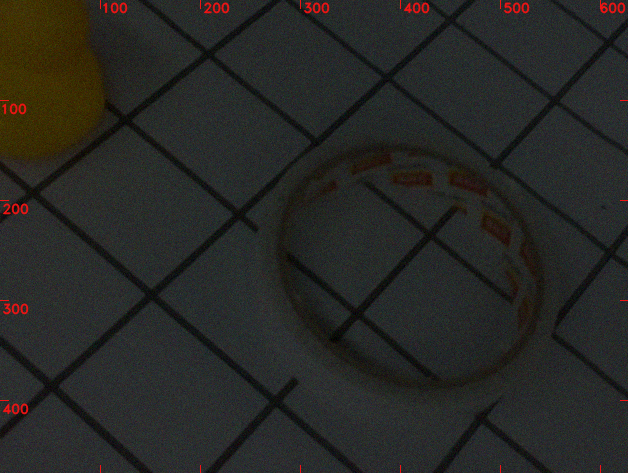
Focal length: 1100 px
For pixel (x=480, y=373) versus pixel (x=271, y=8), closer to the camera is pixel (x=480, y=373).
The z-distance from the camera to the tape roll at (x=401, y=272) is 348 mm.
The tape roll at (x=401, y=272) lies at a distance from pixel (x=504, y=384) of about 50 mm.
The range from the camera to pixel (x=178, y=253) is 333 mm.
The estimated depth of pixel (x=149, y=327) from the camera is 319 mm.
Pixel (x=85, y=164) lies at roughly 341 mm from the camera.
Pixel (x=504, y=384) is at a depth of 319 mm.
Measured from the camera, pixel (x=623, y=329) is 358 mm away.
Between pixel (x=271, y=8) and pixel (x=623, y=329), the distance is 162 mm.
